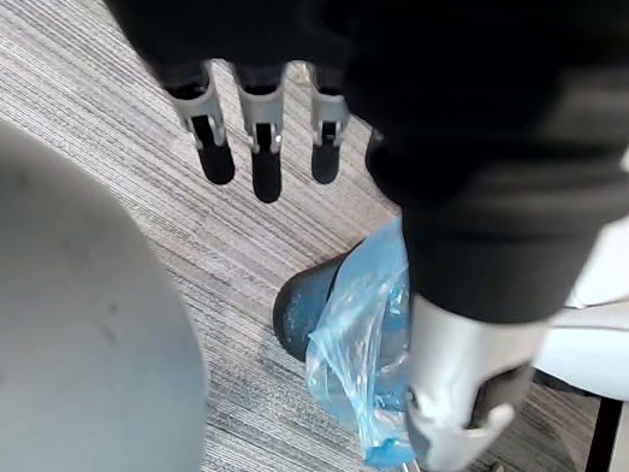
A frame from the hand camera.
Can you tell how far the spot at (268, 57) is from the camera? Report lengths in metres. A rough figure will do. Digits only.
0.07

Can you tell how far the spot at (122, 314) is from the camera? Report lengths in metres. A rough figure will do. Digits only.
0.15

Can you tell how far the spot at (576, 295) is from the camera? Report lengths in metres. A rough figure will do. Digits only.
0.49

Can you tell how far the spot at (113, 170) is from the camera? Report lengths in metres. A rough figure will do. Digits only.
0.53

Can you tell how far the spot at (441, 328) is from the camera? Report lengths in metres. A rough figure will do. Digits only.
0.06

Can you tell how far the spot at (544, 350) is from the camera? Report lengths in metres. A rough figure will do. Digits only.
0.55

